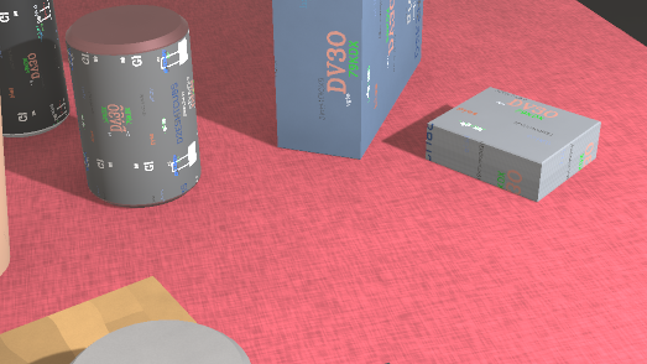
[request] I'm trying to tell which is farther from the camera, the box at pixel 512,143 or the spot at 67,9.
[reply] The spot at 67,9
[request] Along the viewing direction, how far away is the spot at 79,34?
[reply] 56.0 cm
[request] Could you estimate how far the spot at 325,250 is from the camera?
[reply] 55.8 cm
[request] In terms of depth, which comes first from the camera: the spot at 68,108 or the spot at 179,63?
[reply] The spot at 179,63
[request] Depth to the spot at 339,56, please.
[reply] 61.7 cm
[request] Is the spot at 349,178 nearer than 100 cm to the camera or not?
[reply] Yes
